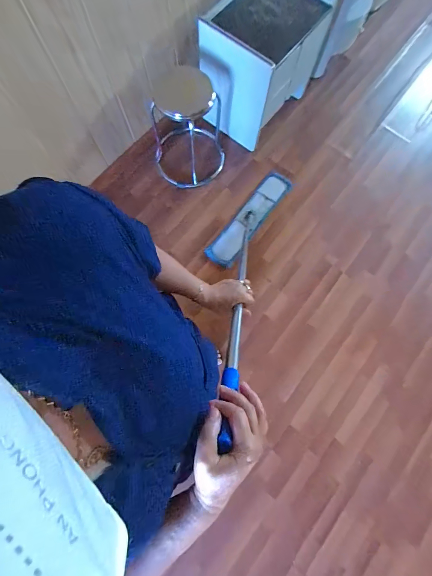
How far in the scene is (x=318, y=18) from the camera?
125.8cm

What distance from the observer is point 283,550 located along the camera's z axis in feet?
3.911

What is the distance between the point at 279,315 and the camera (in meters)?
1.405

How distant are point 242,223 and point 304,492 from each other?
4.109 ft

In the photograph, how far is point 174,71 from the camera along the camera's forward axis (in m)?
1.209

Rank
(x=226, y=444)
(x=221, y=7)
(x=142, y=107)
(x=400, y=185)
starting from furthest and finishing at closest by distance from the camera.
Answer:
1. (x=400, y=185)
2. (x=142, y=107)
3. (x=221, y=7)
4. (x=226, y=444)

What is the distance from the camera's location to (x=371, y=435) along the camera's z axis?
129.8 centimetres

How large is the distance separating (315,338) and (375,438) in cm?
51.7

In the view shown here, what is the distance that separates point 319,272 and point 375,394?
628 mm

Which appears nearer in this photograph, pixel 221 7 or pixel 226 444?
pixel 226 444

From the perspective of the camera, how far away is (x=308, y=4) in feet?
4.025

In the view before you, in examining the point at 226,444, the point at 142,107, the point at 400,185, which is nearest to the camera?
the point at 226,444

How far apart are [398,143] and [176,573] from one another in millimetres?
2304

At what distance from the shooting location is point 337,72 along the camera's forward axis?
1.695 m

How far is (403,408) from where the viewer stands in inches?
50.16

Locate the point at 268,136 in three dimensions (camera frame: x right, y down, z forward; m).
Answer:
(0.291, -0.841, 1.567)

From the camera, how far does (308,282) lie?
1.371 metres

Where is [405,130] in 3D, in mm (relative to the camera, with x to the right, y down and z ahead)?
(1060, -882, 1576)

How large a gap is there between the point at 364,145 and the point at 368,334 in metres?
1.025

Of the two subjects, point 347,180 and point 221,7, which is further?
point 347,180

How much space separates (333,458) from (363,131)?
170.0cm

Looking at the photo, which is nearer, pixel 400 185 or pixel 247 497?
pixel 247 497

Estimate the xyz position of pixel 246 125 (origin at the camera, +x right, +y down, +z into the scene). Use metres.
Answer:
(0.157, -0.841, 1.466)
